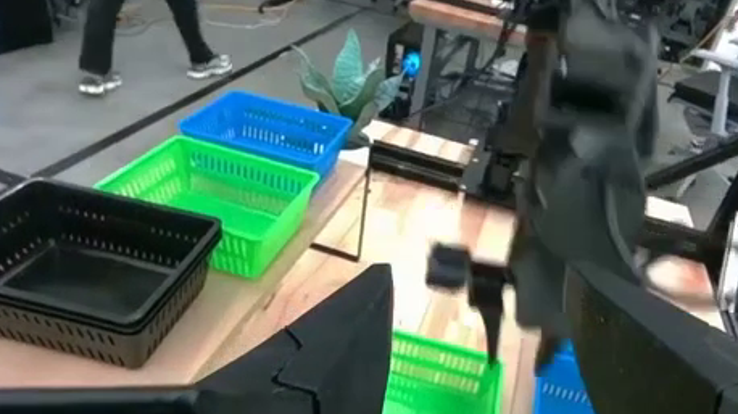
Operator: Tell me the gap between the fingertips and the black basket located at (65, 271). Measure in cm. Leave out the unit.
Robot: 40.7
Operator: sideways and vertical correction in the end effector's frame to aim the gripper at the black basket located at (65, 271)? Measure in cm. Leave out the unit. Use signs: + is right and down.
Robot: (-29.0, 13.4)
